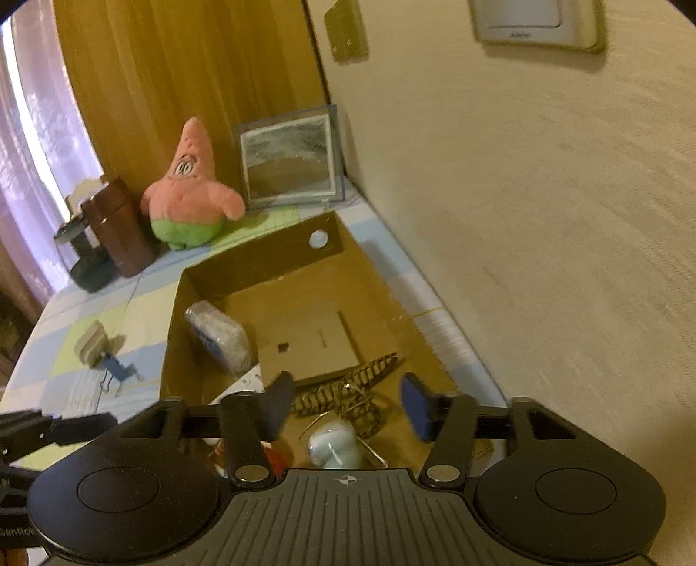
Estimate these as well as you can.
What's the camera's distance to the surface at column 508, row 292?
20.6 centimeters
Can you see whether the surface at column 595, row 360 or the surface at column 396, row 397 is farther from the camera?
the surface at column 396, row 397
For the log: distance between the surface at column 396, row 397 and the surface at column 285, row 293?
20.3 centimeters
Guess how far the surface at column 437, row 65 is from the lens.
17.7 centimeters
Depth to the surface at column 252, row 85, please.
50.8 centimeters
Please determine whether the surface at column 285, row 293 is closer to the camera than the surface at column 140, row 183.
yes
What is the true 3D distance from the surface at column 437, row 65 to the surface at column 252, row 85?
48.1 centimeters
